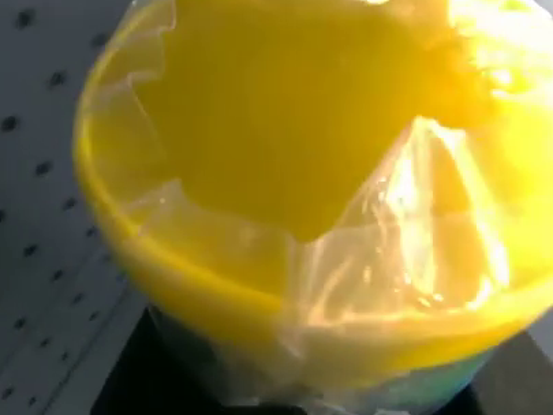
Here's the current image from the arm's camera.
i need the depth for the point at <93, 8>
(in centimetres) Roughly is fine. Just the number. 18
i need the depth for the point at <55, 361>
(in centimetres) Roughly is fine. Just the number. 22
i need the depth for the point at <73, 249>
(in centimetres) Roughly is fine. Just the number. 21
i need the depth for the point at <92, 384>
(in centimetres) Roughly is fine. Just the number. 24
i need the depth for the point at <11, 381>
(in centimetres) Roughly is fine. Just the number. 20
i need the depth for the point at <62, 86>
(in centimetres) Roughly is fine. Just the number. 17
